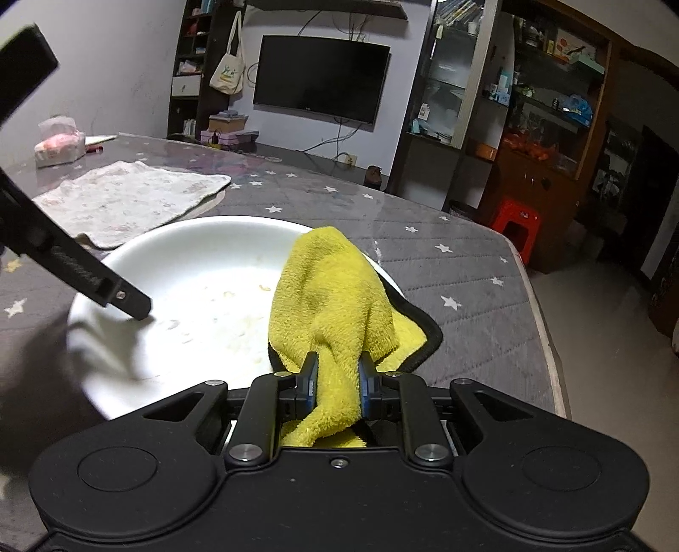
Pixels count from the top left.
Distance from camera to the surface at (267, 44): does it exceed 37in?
Yes
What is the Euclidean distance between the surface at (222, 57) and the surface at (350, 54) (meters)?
~1.064m
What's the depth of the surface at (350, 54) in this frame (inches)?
I'd say 73.1in.
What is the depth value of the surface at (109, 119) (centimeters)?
Somewhere near 164.8cm.
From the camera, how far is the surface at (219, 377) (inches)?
That's 7.0in.
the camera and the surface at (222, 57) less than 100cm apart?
No
